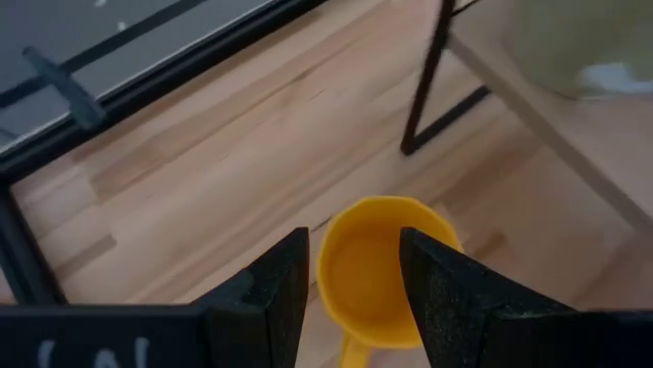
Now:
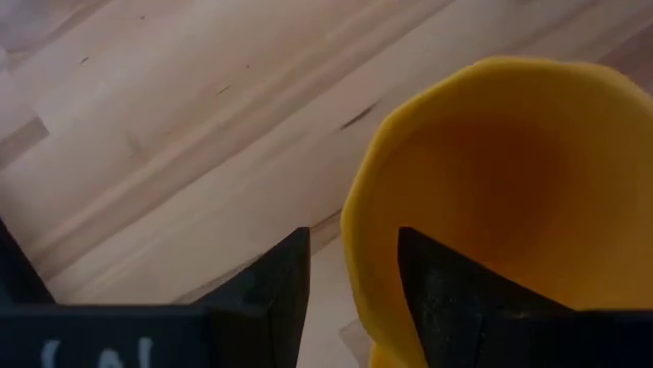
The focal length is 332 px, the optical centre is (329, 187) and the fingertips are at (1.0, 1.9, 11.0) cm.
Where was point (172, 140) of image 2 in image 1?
[206, 242]
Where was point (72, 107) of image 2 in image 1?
[137, 226]
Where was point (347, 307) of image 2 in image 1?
[328, 347]
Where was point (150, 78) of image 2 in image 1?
[193, 206]
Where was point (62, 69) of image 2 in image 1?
[134, 203]
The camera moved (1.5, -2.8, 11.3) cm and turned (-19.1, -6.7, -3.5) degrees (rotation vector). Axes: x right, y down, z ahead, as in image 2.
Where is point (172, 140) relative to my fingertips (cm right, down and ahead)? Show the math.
Same point in image 1: (206, 242)
Lens distortion: small
Corrected for the turn = (206, 242) rotated by (19.1, 6.7, 3.5) degrees = (249, 124)
Disparity in x = 249 - 172 = 77 px
Pixels from centre = 249 - 329 = -80 px
Depth = (focal length * move right - pixels from centre * move ahead) / disparity = (332 * 1.5 - (-80) * 11.3) / 77 = (498 - (-904)) / 77 = 1402 / 77 = 18.2 cm
Right of the camera = (x - centre x) * depth / focal length = (172 - 329) * 18.2 / 332 = -8.6 cm
Down from the camera = (y - centre y) * depth / focal length = (140 - 187) * 18.2 / 332 = -2.6 cm
From the fingertips = (right, down, depth) - fingertips = (-8.6, -2.6, 18.2) - (1.0, 1.9, 11.0) = (-9.6, -4.5, 7.2) cm
Would closing now pinch that exact spot? no
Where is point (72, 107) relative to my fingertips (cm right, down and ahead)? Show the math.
Same point in image 1: (137, 226)
Lens distortion: small
Corrected for the turn = (137, 226) rotated by (19.1, 6.7, 3.5) degrees = (184, 105)
Disparity in x = 184 - 72 = 112 px
Pixels from centre = 184 - 329 = -145 px
Depth = (focal length * move right - pixels from centre * move ahead) / disparity = (332 * 1.5 - (-145) * 11.3) / 112 = (498 - (-1638.5)) / 112 = 2136.5 / 112 = 19.1 cm
Right of the camera: about -15.0 cm
Down from the camera: about -4.6 cm
From the fingertips = (right, down, depth) - fingertips = (-15.0, -4.6, 19.1) - (1.0, 1.9, 11.0) = (-16.0, -6.5, 8.1) cm
Would closing now pinch that exact spot? no
